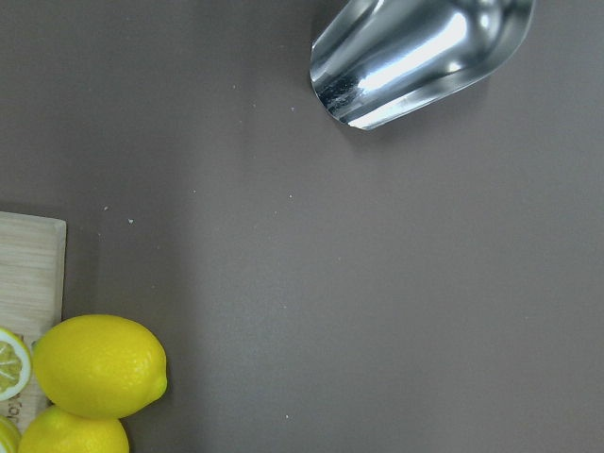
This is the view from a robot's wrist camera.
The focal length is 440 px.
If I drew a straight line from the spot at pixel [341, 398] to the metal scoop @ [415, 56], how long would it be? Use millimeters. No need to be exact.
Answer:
270 millimetres
